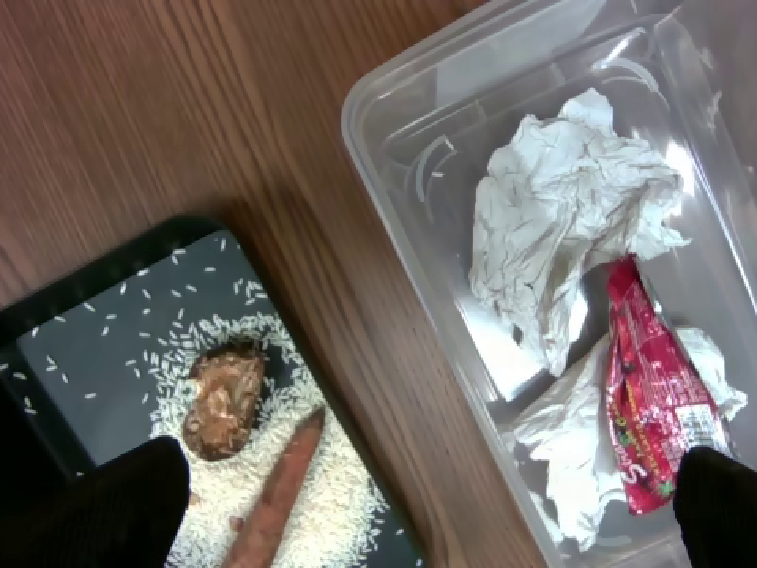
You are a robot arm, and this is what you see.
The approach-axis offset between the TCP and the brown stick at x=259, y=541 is 12.3 cm.
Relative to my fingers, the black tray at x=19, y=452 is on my left.
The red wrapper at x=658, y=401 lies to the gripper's right.
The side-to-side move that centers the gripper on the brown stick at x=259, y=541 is 9.8 cm left.
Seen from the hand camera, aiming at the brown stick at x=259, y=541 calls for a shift down.
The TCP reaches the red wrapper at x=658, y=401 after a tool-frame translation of 12.0 cm right, 10.3 cm down and 14.7 cm forward.
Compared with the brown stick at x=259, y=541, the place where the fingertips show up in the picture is higher.
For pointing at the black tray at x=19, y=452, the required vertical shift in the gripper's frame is down.
